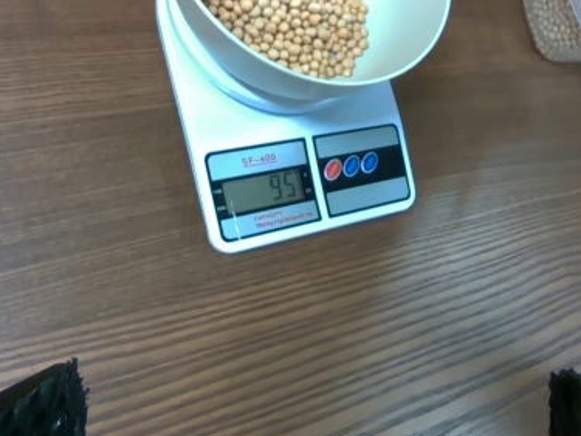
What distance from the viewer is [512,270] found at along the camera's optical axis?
1.291ft

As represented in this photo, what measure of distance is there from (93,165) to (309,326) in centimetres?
16.6

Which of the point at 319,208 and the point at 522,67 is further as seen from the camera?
the point at 522,67

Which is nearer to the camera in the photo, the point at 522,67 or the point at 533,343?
the point at 533,343

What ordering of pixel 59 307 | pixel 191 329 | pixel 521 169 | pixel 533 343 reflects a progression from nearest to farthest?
pixel 59 307 → pixel 191 329 → pixel 533 343 → pixel 521 169

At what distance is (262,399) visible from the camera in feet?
1.03

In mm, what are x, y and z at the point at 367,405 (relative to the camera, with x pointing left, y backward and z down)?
(-52, -335, 126)

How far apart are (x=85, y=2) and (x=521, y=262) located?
1.204 ft

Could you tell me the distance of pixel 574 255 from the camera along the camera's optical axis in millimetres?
418

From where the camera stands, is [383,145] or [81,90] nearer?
[81,90]

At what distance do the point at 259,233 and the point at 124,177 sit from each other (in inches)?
3.44

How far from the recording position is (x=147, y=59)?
0.33 metres

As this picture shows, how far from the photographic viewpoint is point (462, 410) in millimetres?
357

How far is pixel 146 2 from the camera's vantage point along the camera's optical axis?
334 millimetres

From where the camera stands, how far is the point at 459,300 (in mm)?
372

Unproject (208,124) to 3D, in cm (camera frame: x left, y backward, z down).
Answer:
(4.9, -30.9, -5.6)

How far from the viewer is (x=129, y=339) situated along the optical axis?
29.6 cm

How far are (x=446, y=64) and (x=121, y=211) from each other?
0.916ft

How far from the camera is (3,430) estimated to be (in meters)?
0.08

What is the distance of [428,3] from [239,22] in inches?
4.47

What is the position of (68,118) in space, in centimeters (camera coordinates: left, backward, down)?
(13.0, -30.6, -5.9)

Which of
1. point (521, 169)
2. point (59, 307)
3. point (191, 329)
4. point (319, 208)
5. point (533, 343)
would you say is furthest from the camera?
point (521, 169)

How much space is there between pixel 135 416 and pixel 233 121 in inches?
7.10
